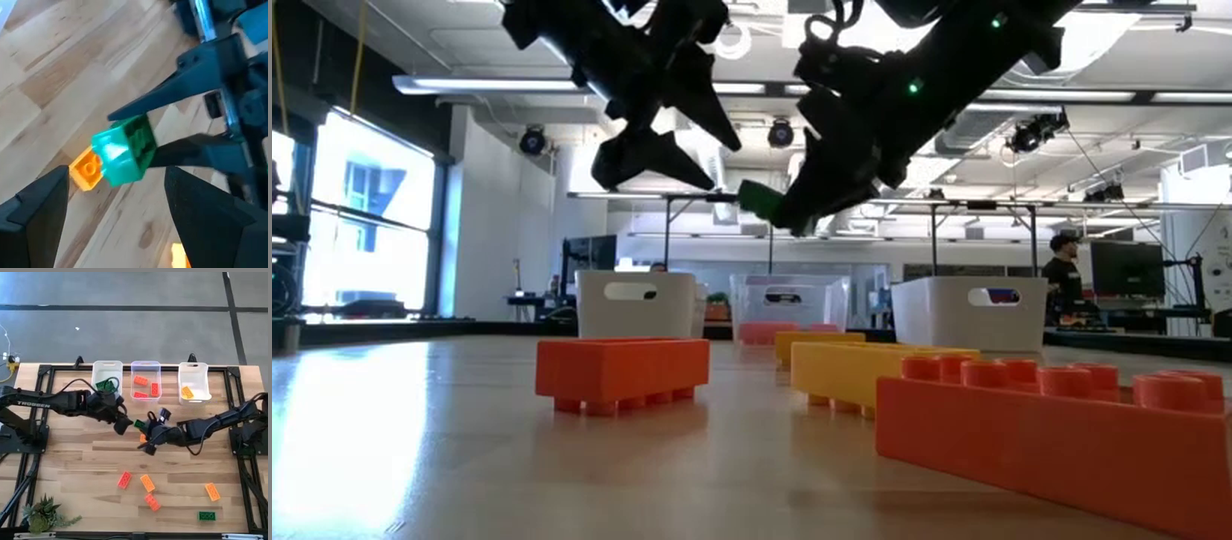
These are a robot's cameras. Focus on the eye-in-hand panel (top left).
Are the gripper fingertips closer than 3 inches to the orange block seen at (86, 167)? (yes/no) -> No
